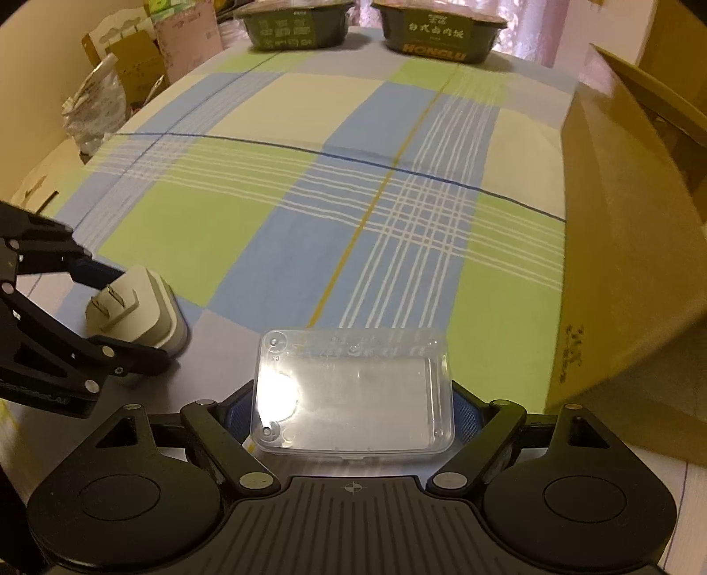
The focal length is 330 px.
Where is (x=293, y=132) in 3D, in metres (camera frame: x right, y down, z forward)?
(-0.058, -0.172, 0.291)

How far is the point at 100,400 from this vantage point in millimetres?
168

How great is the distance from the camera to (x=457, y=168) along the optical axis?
257mm

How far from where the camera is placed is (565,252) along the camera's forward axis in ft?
0.690

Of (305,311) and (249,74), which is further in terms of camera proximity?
(249,74)

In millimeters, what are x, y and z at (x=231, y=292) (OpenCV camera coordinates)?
(-78, -9, 204)

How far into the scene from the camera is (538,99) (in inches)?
13.22

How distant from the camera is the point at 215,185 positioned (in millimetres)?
259

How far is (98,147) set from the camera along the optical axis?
0.737m

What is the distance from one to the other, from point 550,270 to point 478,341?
8.6 centimetres

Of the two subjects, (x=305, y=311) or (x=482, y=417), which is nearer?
(x=482, y=417)

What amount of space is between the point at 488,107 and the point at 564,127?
0.305 feet

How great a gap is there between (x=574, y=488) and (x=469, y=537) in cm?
2.6

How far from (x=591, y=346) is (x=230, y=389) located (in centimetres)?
19.0

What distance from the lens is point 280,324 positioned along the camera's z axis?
0.630 ft

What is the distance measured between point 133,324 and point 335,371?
0.121m

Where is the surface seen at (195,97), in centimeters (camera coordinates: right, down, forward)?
(-22.0, -29.5, 35.9)

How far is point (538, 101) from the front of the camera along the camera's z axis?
1.090 ft

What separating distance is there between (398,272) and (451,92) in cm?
28.2

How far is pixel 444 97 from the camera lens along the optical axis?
1.057 ft

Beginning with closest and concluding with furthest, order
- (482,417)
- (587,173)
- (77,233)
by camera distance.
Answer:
(482,417), (587,173), (77,233)

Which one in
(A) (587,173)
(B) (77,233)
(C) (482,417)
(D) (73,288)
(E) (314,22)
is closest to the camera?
(C) (482,417)

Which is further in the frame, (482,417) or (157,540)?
(482,417)
